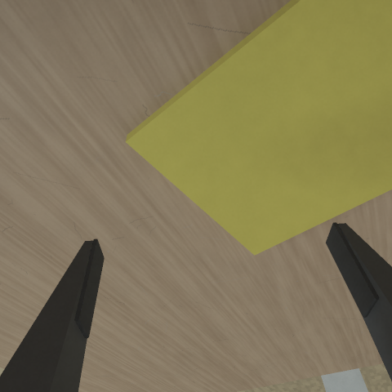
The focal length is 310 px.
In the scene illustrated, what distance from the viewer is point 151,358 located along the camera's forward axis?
0.315m

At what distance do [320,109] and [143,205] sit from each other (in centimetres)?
10.1

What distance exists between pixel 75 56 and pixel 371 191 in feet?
0.506

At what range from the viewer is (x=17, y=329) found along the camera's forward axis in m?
0.262

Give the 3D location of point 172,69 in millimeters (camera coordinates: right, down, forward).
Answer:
(-9, -50, 123)

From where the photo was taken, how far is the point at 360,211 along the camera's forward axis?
18.3cm

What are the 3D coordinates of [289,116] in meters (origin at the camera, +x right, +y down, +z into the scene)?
(0.040, -0.034, 0.133)

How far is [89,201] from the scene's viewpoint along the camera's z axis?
16.9 centimetres

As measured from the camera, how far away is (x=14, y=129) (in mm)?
137

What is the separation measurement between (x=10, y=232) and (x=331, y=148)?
182 mm

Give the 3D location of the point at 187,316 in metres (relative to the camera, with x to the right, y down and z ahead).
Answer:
(-0.007, 0.100, 0.259)

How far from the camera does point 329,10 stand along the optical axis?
0.107m

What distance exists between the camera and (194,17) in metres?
0.112

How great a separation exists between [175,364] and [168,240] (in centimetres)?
20.2

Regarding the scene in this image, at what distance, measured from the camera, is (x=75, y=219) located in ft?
0.580

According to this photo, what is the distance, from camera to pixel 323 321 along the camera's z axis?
27.5 cm
